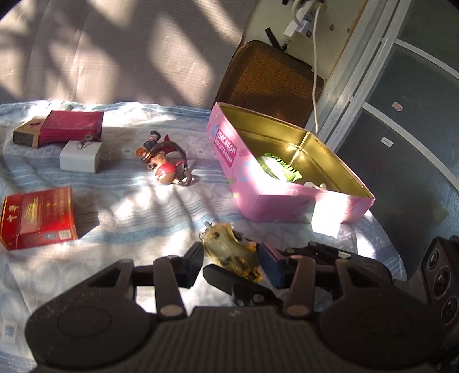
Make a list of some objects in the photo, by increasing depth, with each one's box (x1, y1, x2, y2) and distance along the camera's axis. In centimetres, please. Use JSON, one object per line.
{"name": "white small box", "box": [60, 141, 102, 173], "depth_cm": 22.1}
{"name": "red figurine keychain", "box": [136, 131, 192, 186], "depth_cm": 26.5}
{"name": "green plastic packet", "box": [257, 153, 302, 182], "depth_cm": 39.6}
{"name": "brown woven chair", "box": [215, 41, 324, 127], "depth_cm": 49.7}

